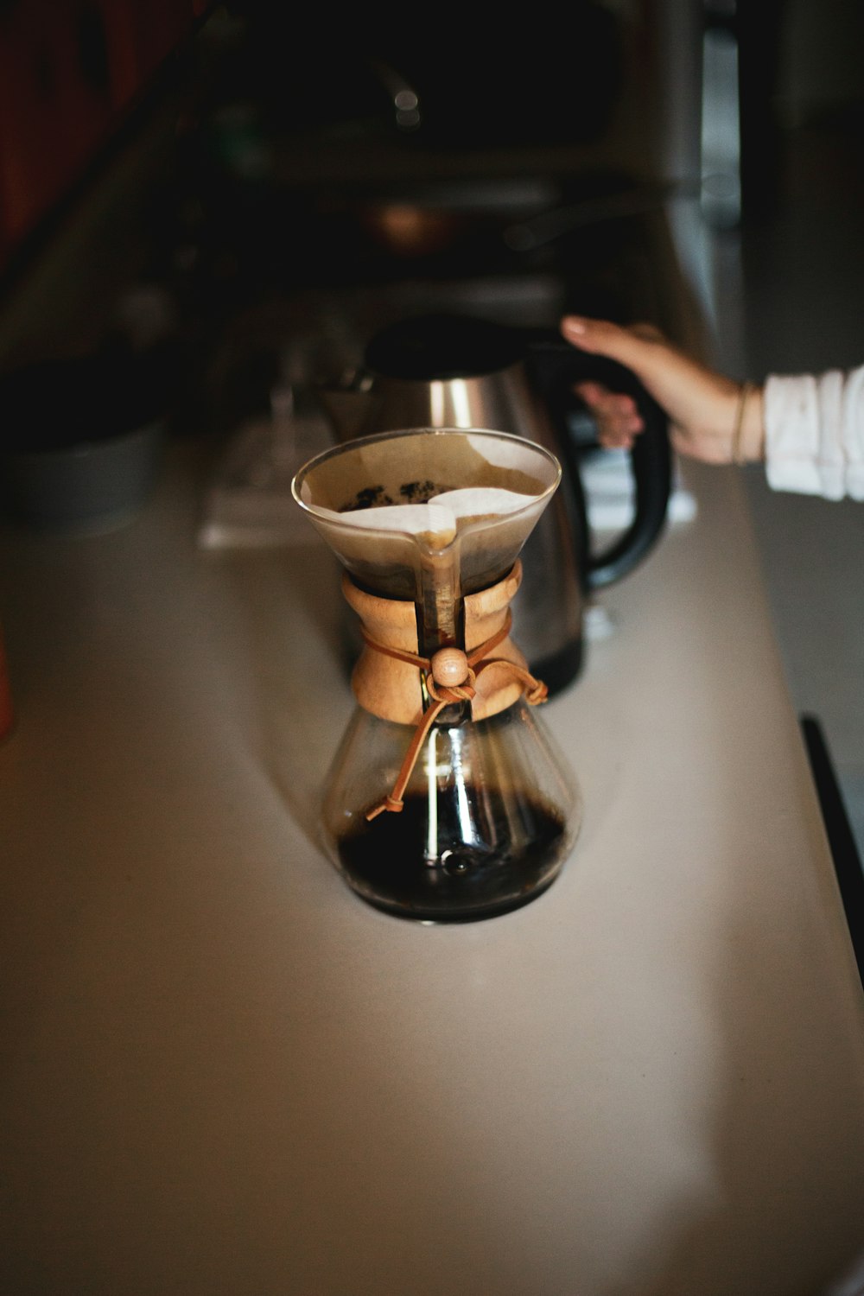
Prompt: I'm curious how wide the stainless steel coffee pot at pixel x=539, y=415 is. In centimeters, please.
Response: 17.3 cm

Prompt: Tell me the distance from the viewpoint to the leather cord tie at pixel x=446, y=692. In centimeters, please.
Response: 77.9 cm

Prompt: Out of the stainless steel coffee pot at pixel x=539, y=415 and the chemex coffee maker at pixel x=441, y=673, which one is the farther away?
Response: the stainless steel coffee pot

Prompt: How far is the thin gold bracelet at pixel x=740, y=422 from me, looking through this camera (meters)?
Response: 1.075 m

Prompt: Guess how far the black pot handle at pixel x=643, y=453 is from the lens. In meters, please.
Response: 0.984 m

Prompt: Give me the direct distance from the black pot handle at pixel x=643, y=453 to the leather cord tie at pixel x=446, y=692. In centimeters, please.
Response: 26.5 cm

